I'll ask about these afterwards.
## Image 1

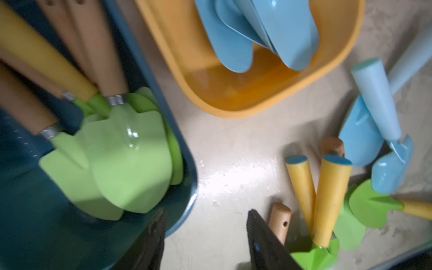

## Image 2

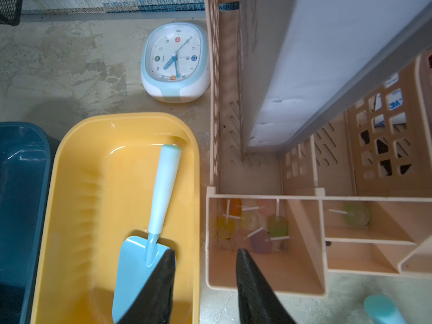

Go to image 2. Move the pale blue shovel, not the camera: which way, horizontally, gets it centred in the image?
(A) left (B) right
(B)
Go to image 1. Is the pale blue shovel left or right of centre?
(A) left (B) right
(B)
